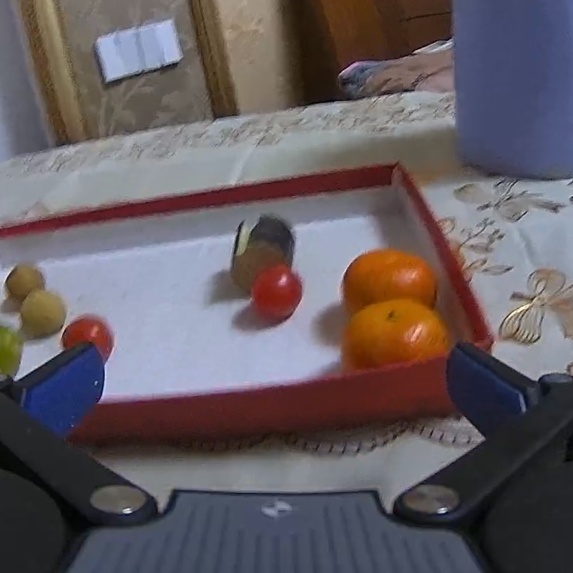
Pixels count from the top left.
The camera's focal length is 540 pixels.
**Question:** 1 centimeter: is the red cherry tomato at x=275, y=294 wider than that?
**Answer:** yes

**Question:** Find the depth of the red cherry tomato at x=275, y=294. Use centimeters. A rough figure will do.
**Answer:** 26 centimeters

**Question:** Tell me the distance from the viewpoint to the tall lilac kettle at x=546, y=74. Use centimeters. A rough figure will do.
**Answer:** 35 centimeters

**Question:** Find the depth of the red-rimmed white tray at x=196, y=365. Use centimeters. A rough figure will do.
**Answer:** 25 centimeters

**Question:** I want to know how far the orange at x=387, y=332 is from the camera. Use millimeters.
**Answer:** 197 millimeters

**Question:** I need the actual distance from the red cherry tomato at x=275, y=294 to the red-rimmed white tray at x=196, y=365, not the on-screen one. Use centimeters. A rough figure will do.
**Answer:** 5 centimeters

